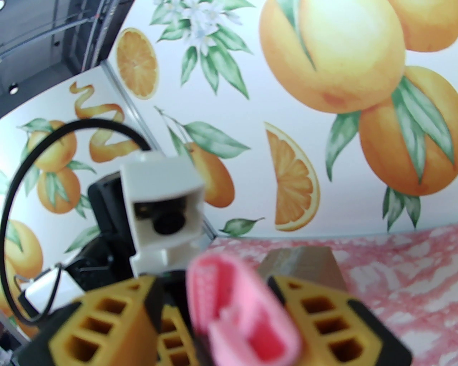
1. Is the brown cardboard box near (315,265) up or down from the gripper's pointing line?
down
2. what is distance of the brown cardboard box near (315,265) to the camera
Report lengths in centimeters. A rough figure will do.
31 cm
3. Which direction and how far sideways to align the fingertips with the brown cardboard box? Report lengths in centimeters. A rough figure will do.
right 15 cm
